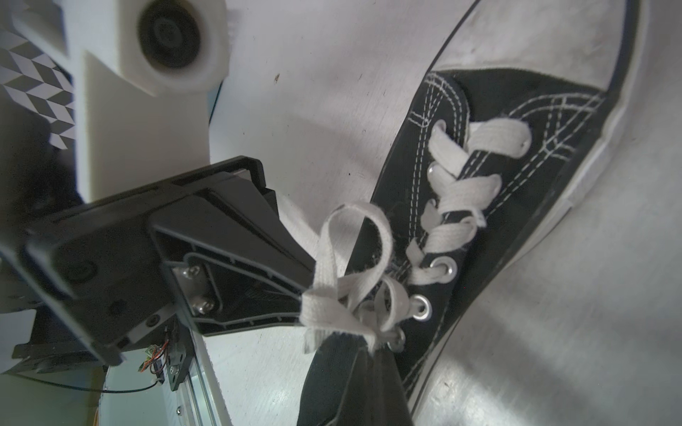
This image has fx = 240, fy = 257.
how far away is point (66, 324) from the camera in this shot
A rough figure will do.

9 cm

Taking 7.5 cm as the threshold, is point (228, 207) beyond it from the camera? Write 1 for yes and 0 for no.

1

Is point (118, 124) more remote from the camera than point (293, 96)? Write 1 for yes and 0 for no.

0

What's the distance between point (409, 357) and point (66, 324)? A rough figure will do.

13 cm

